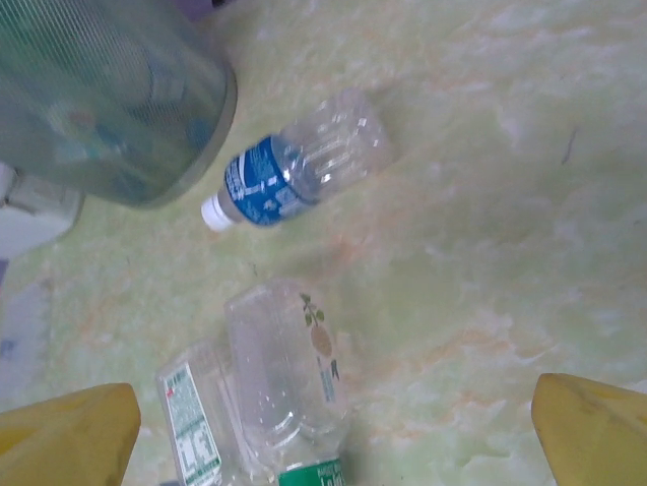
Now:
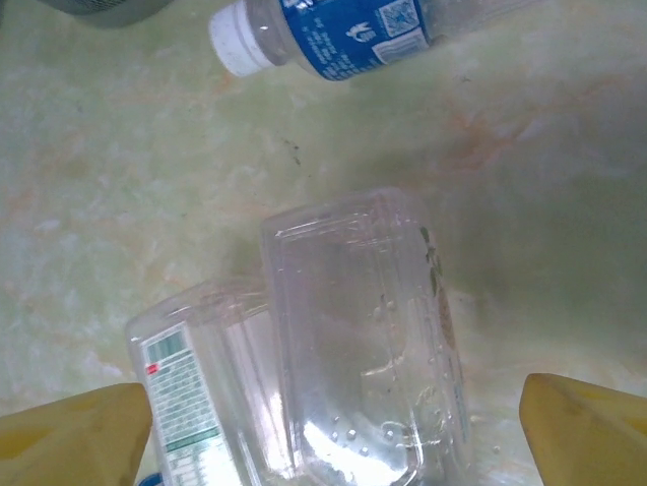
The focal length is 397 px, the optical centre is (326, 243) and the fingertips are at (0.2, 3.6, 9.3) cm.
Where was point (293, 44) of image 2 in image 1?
[240, 214]
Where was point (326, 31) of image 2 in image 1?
[254, 206]
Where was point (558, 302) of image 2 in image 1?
[391, 329]
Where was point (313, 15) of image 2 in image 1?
[246, 201]
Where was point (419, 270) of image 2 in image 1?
[298, 314]
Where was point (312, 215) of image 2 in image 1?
[246, 295]
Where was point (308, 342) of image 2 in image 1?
[246, 358]
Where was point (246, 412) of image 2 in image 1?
[222, 412]
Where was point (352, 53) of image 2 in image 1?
[269, 214]
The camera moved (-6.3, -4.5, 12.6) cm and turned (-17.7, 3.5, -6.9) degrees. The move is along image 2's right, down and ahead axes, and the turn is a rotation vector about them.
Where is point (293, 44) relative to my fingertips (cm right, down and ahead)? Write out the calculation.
Same point in image 1: (240, 214)
Lens distortion: small
With the camera's turn undone = (240, 214) rotated by (17.7, -3.5, 6.9) degrees = (219, 69)
Shift in x = 219 - 293 = -74 px
Pixels from centre = 219 - 326 = -107 px
Depth = (focal length * move right - pixels from centre * move ahead) / shift = (397 * (-6.3) - (-107) * 12.6) / (-74) = (-2501.1 - (-1348.2)) / (-74) = -1152.9 / (-74) = 15.6 cm
Right of the camera = (x - centre x) * depth / focal length = (293 - 326) * 15.6 / 397 = -1.3 cm
Down from the camera = (y - centre y) * depth / focal length = (44 - 243) * 15.6 / 397 = -7.8 cm
From the fingertips = (right, down, depth) - fingertips = (-1.3, -7.8, 15.6) - (0.2, 3.6, 9.3) = (-1.5, -11.4, 6.3) cm
If I closed now, would that point be between the fingertips? no
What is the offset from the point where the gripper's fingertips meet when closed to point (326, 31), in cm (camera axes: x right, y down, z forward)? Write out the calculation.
Same point in image 1: (254, 206)
Lens distortion: small
With the camera's turn undone = (254, 206) rotated by (17.7, -3.5, 6.9) degrees = (235, 62)
Shift in x = 235 - 326 = -91 px
Pixels from centre = 235 - 326 = -91 px
Depth = (focal length * move right - pixels from centre * move ahead) / shift = (397 * (-6.3) - (-91) * 12.6) / (-91) = (-2501.1 - (-1146.6)) / (-91) = -1354.5 / (-91) = 14.9 cm
Right of the camera = (x - centre x) * depth / focal length = (326 - 326) * 14.9 / 397 = 0.0 cm
Down from the camera = (y - centre y) * depth / focal length = (31 - 243) * 14.9 / 397 = -8.0 cm
From the fingertips = (right, down, depth) - fingertips = (0.0, -8.0, 14.9) - (0.2, 3.6, 9.3) = (-0.2, -11.6, 5.6) cm
If I closed now, would that point be between the fingertips? no
